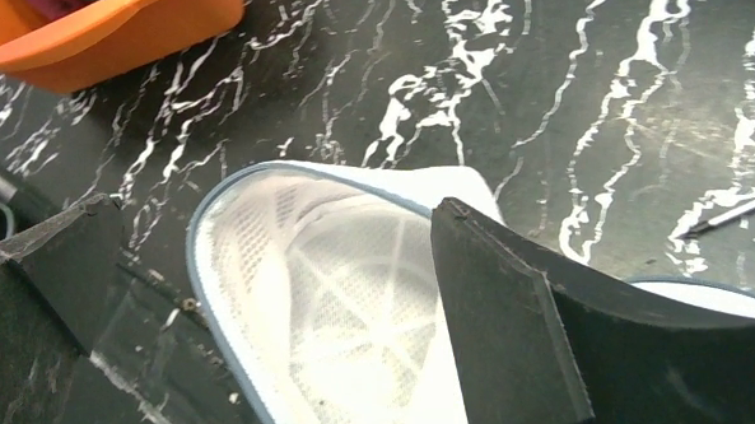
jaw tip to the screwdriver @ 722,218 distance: 10 inches
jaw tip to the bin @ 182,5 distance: 12 inches
